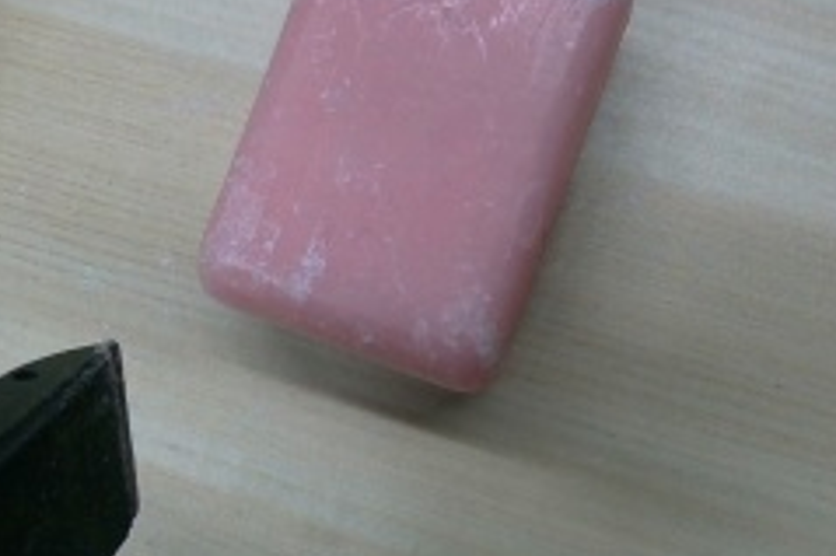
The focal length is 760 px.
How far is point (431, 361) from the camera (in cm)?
11.8
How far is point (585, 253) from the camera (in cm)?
14.5
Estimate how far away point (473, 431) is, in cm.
14.6
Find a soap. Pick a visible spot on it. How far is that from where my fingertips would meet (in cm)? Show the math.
Where the fingertips would meet: at (492, 365), depth ≈ 11.2 cm
Soap: at (424, 134), depth ≈ 11.8 cm
Ahead = object depth − fingertip depth = 11.8 − 11.2 = 0.6 cm
Right of the fingertips ≈ -1.0 cm
Down from the fingertips ≈ -3.6 cm
Distance = √(ahead² + right² + down²) = √(0.6² + (-1.0)² + (-3.6)²) = 3.8 cm
